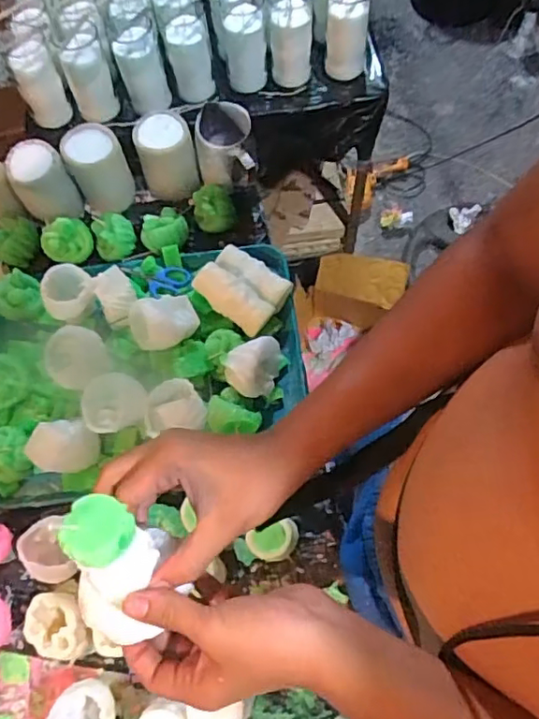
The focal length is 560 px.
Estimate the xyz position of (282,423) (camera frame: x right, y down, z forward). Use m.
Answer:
(0.010, 0.048, 0.425)

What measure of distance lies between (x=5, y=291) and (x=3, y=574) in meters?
0.372

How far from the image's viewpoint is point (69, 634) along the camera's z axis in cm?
61.5

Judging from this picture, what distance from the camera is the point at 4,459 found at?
70.5cm

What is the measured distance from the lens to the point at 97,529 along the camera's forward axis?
0.321m

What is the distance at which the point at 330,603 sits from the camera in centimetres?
36.7

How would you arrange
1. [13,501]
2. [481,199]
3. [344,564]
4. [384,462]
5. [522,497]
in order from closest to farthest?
[522,497]
[384,462]
[344,564]
[13,501]
[481,199]

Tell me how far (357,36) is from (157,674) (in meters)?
0.880

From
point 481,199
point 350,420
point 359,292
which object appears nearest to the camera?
point 350,420

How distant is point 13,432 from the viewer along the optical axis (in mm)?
720

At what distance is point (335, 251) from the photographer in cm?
133.4

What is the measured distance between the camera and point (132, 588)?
368 mm

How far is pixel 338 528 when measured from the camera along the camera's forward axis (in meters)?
0.711

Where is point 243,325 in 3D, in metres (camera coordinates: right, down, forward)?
(-0.035, -0.047, 0.764)

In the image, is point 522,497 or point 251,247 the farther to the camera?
point 251,247

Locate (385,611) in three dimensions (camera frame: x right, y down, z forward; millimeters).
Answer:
(109, 238, 532)

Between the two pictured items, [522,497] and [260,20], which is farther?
[260,20]

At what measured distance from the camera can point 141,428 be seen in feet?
2.361

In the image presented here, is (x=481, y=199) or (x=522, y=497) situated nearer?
(x=522, y=497)

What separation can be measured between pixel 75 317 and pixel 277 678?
58.0 centimetres

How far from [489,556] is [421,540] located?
63mm

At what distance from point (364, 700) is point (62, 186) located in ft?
2.532

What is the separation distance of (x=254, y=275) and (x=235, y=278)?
1.32 inches
